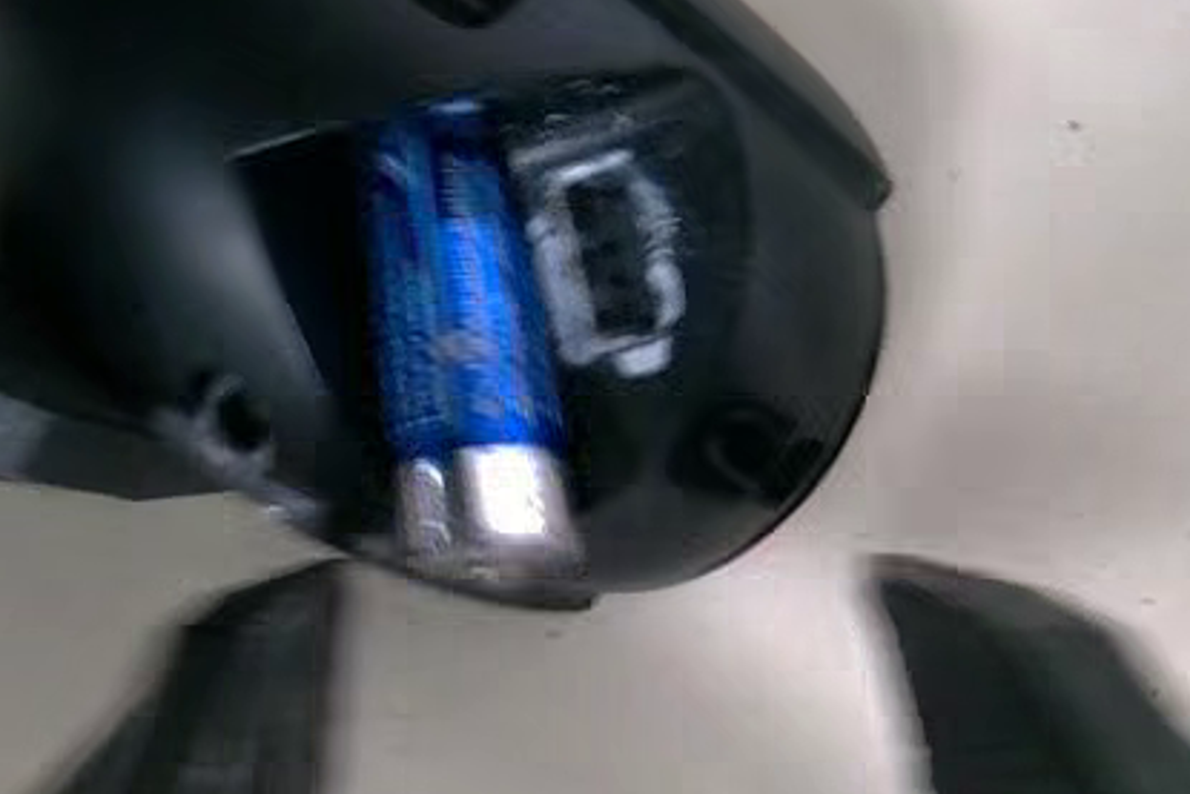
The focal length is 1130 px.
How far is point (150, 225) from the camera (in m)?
0.091
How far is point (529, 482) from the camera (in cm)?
8.9
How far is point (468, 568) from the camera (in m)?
0.093
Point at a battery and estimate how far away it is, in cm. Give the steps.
Location: (477, 434)
Opposite edges: (381, 355), (545, 333)
Size in pixels = √((545 − 381)² + (355 − 333)²) = 165 px
Real size ≈ 1.4 cm
Depth = focal length × real size / size in pixels = 1130 × 1.4 / 165 = 9.6 cm
